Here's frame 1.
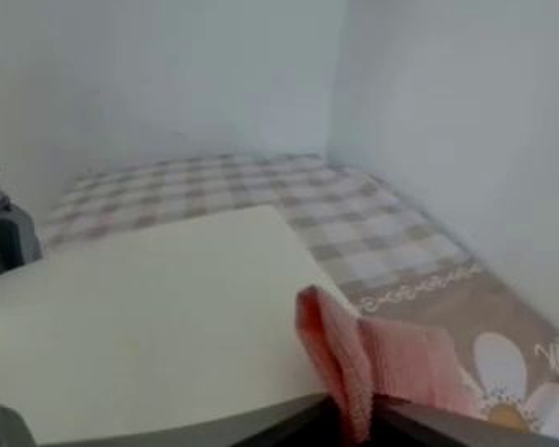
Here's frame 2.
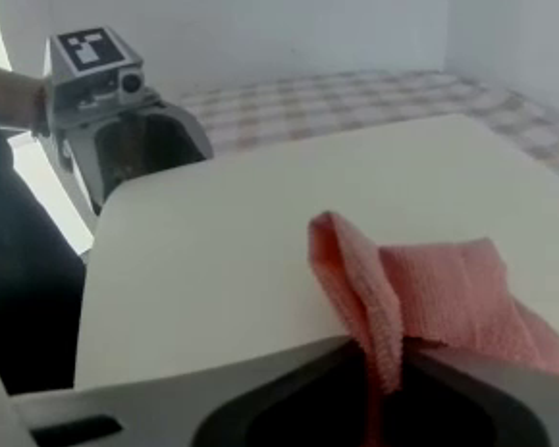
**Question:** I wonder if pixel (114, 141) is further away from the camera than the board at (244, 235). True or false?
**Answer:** True.

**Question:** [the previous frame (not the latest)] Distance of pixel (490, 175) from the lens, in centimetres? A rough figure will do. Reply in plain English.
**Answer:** Maybe 26 centimetres.

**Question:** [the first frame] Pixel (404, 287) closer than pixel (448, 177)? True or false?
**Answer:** True.

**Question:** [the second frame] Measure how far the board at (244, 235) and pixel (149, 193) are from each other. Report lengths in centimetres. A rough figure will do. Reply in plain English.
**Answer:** Around 10 centimetres.

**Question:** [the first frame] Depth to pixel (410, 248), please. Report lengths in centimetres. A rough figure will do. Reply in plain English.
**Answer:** 30 centimetres.

